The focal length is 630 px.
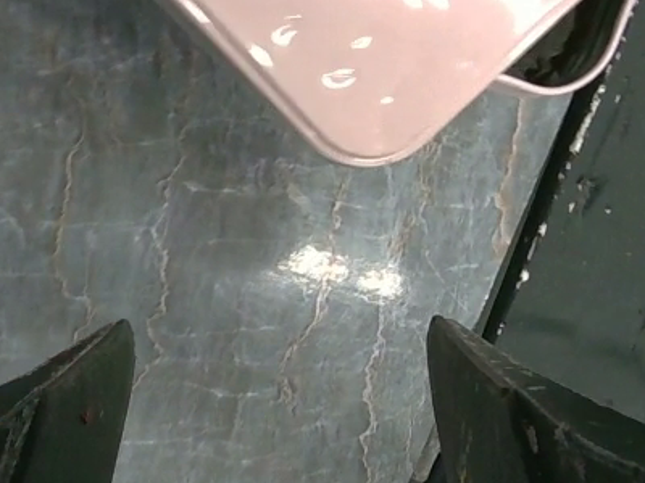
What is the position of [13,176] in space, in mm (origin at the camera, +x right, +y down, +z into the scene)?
(-99, -21, 196)

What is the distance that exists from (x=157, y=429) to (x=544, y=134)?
179mm

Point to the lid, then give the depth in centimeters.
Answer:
[407,47], 13.2 centimeters

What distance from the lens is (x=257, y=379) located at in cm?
23.3

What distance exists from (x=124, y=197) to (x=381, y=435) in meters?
0.136

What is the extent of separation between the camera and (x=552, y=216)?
0.806 feet

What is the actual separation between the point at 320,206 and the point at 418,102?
9.1 cm

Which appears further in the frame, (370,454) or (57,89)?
(370,454)

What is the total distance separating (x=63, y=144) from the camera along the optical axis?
7.77 inches

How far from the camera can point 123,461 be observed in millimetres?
229

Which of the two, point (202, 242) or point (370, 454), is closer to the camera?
point (202, 242)

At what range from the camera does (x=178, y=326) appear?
22.1 cm

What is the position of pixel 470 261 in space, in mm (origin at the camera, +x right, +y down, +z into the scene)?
(55, 8, 242)

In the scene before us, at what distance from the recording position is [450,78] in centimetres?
13.8

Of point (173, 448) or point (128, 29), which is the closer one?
point (128, 29)

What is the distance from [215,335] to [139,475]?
6.3 cm

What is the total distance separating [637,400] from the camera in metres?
0.272

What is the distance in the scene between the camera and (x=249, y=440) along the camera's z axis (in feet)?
0.785
